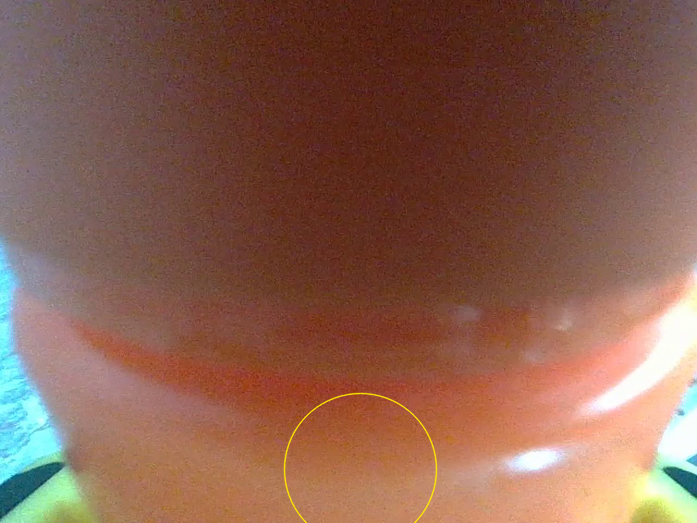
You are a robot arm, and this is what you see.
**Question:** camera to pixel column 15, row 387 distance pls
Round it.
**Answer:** Approximately 39 cm.

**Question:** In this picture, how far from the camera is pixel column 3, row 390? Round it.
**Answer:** 38 cm from the camera.

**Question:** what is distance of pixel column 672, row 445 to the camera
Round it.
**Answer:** Its depth is about 36 cm.

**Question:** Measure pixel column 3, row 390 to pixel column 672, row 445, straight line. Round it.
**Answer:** Best guess: 59 cm.

